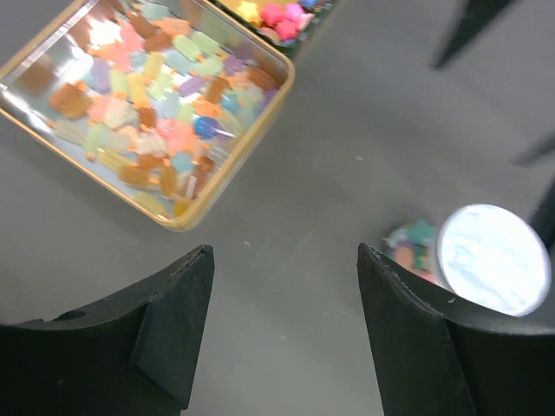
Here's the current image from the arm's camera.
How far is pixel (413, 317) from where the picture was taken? Roughly 8.2 cm.
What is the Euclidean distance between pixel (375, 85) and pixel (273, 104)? Roughly 14.9 cm.
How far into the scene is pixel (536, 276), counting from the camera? Roughly 24.6 cm.
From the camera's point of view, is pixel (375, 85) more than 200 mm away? Yes.
